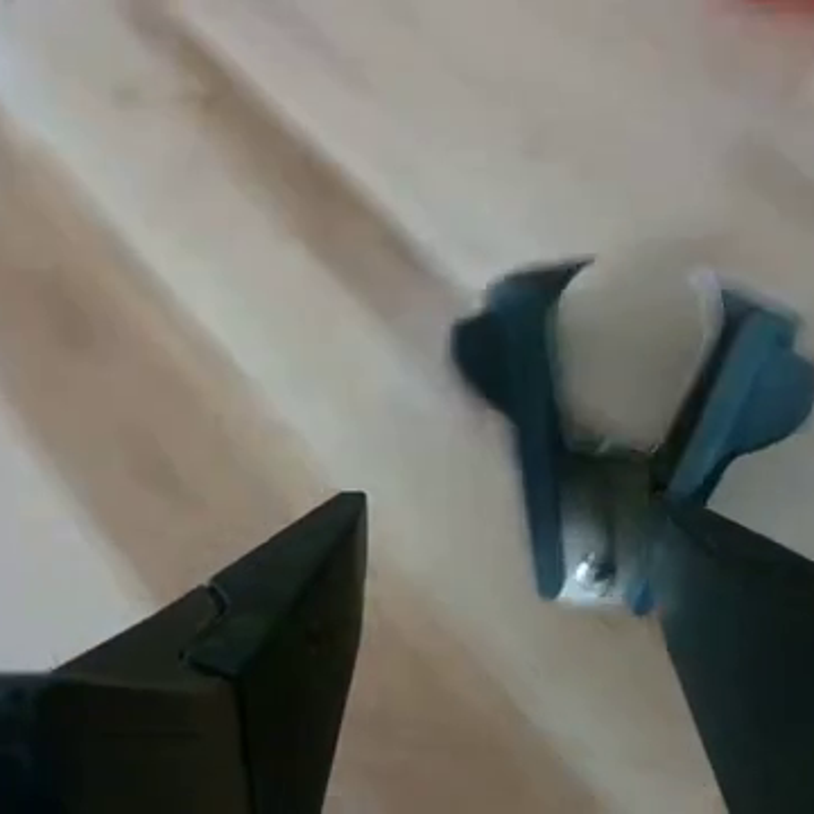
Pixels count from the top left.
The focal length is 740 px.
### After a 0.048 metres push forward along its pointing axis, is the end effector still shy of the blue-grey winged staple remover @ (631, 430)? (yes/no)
No

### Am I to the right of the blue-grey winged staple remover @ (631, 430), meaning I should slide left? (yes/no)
No

